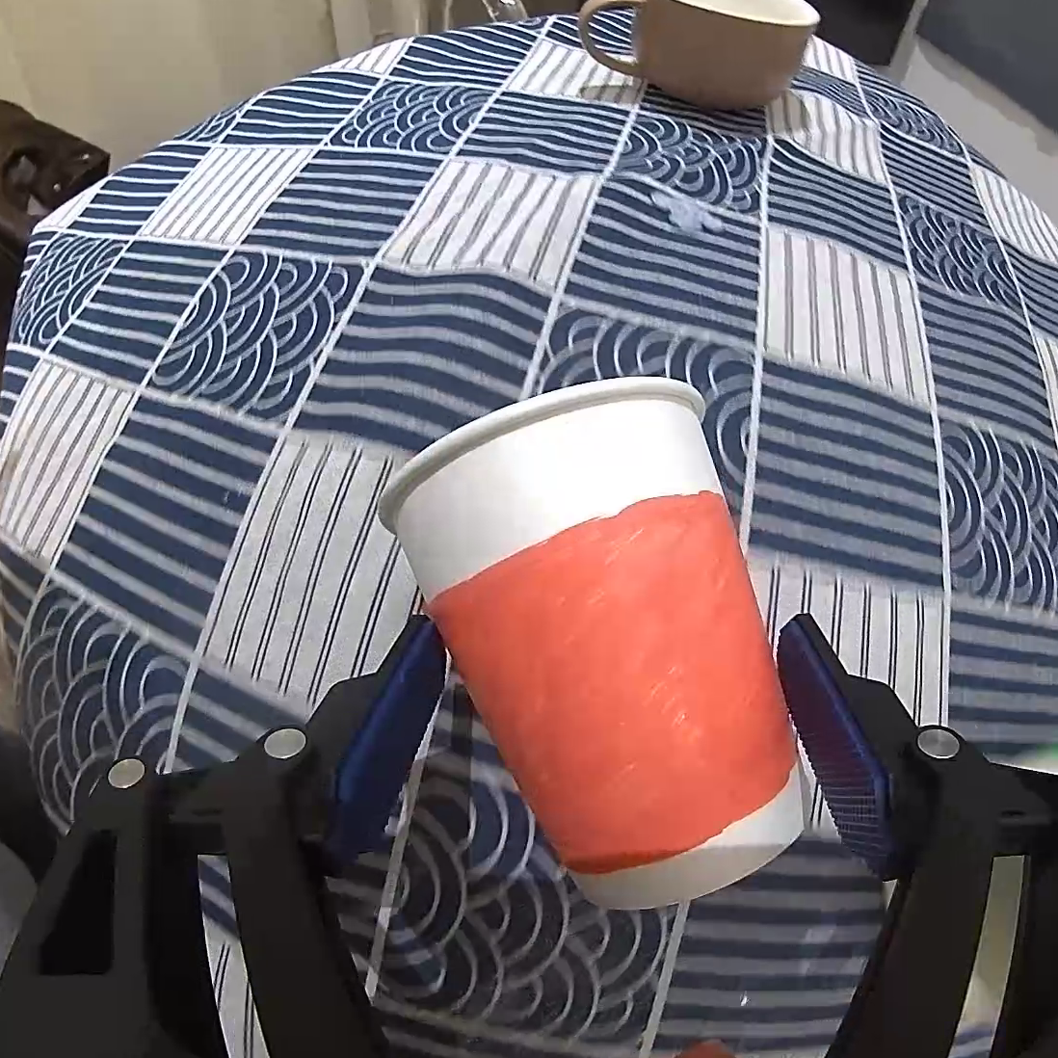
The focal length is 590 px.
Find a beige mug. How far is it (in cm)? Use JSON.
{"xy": [714, 36], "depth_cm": 22.5}
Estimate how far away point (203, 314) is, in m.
0.185
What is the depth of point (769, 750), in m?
0.092
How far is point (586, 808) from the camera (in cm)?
8.7
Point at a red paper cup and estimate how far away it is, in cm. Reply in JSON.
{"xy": [565, 532], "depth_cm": 9.2}
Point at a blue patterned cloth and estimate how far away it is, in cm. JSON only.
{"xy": [966, 466], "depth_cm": 18.9}
